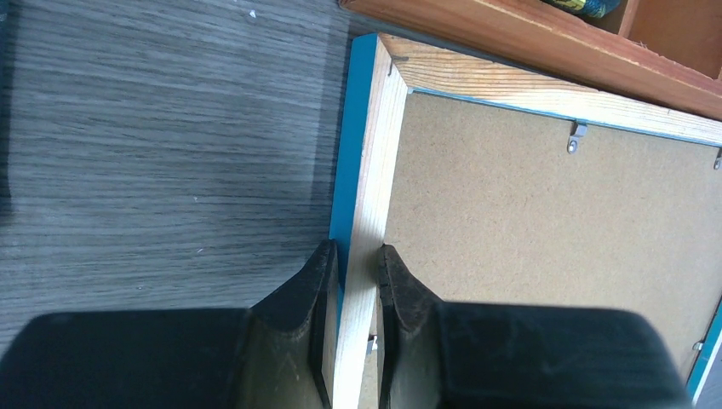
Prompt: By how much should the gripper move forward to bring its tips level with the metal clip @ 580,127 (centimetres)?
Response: 7.2 cm

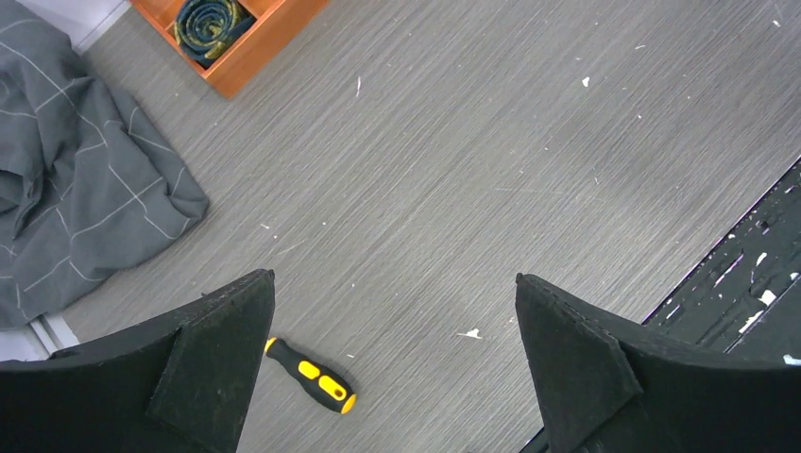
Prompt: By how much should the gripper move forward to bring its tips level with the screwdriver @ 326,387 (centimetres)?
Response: 4.5 cm

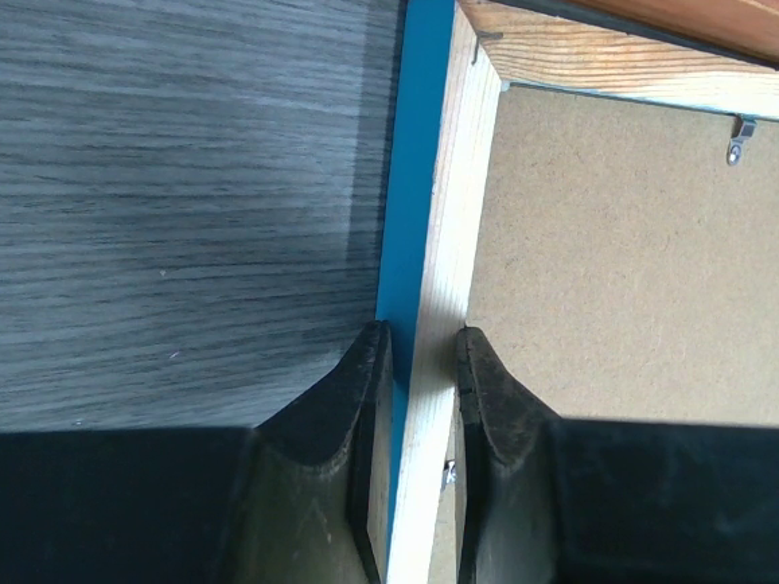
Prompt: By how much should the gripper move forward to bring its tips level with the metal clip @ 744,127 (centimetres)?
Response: 8.0 cm

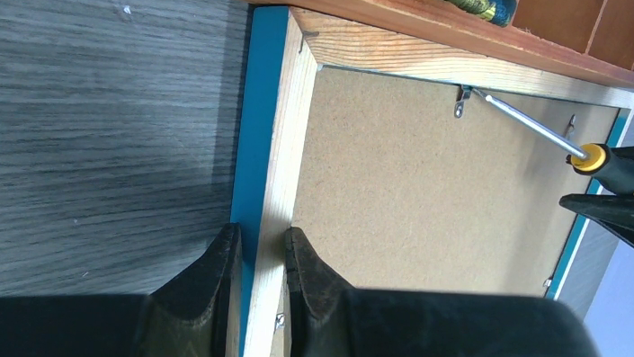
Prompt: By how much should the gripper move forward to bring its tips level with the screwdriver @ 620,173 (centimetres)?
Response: 8.4 cm

